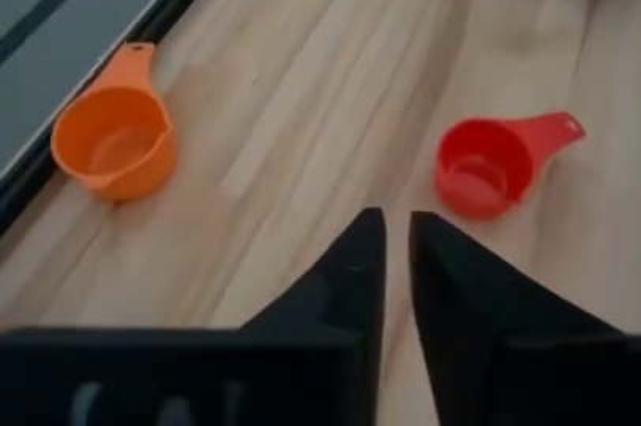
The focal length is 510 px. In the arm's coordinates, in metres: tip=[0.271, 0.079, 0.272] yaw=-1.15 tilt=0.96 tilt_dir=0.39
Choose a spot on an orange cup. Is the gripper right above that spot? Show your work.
Orange cup: at (112, 133)
Where the gripper would land: (360, 415)
Gap right in the image ≈ -0.210 m
Gap up in the image ≈ 0.210 m
Image right, in the arm's axes = (cos(yaw), sin(yaw)) = (cos(-1.15), sin(-1.15)) = (0.408, -0.913)
Image up, in the arm's axes = (-sin(yaw), cos(yaw)) = (0.913, 0.408)
Move = gap right × image right + gap up × image up = -0.210 × (0.408, -0.913) + 0.210 × (0.913, 0.408) = (0.106, 0.277) m
Goal = tip + move = (0.271, 0.079) + (0.106, 0.277) = (0.377, 0.356) m
Length of the move = √(0.106² + 0.277²) = 0.297 m
Lined up (within 0.02 m)? 0.297 ≥ 0.02, so no
